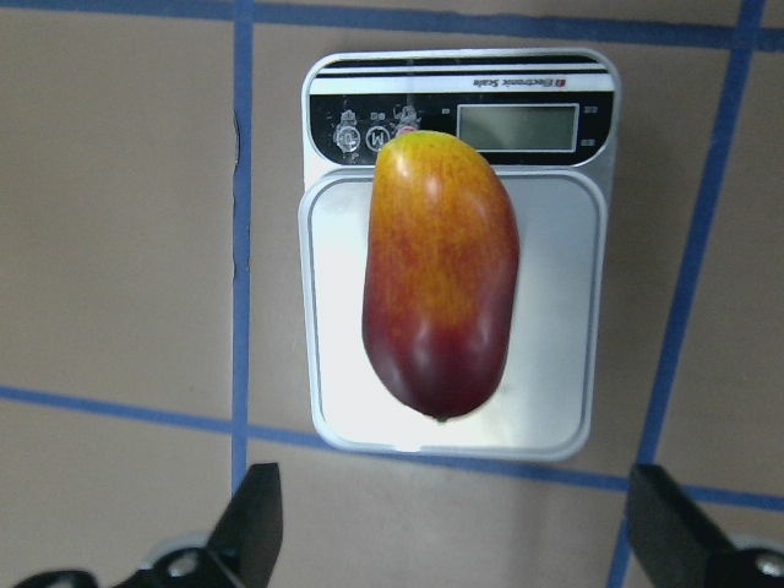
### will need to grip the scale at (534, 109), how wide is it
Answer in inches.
roughly 5.6 in

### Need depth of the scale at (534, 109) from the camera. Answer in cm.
roughly 25.7 cm

